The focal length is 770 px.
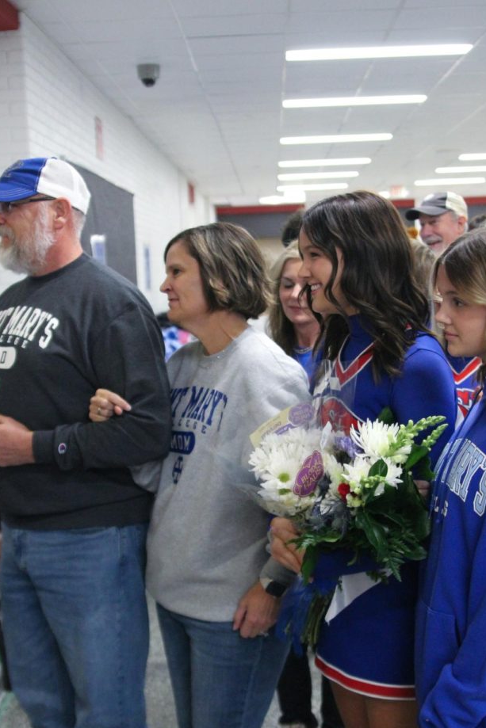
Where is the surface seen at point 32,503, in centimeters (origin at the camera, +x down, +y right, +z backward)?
(31, -47, -172)

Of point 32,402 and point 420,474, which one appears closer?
point 420,474

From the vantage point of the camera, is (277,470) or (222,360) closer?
(277,470)

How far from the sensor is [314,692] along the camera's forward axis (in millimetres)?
2830

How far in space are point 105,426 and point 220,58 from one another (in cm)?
513

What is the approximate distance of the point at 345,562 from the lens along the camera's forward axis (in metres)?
1.26

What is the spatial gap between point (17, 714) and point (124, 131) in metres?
6.27

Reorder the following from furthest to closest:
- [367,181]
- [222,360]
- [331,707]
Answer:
[367,181] > [331,707] > [222,360]

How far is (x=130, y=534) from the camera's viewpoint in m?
1.73

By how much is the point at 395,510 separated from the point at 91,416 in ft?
2.41

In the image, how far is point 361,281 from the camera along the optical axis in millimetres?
1407

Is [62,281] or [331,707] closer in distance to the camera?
[62,281]

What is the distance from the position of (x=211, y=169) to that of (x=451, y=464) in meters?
11.5

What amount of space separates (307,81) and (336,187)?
8758mm

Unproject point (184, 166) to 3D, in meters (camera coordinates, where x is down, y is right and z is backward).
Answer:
(-2.98, -0.89, -11.79)

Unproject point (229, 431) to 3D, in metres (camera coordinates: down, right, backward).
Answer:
(0.14, -0.03, -1.54)

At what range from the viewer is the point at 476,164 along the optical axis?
42.6 feet

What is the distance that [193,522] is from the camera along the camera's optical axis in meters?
1.56

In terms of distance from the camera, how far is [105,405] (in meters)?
1.65

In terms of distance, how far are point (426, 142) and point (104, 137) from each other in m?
5.29

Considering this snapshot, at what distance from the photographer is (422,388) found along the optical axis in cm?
135

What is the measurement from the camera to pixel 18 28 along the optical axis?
4.71 m

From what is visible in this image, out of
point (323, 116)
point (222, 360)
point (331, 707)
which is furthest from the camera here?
point (323, 116)
